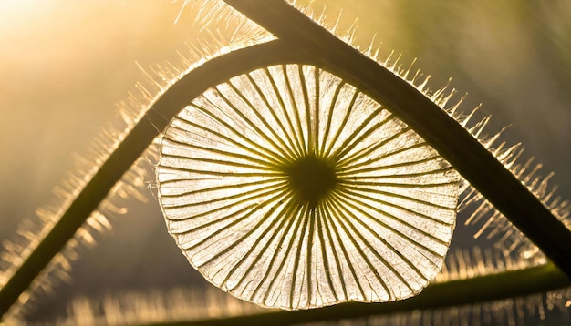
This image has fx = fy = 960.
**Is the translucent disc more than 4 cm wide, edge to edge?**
No

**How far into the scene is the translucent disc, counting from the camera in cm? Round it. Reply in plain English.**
The depth of the translucent disc is 6 cm.

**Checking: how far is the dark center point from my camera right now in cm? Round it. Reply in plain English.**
From the viewpoint of this photo, the dark center point is 6 cm away.

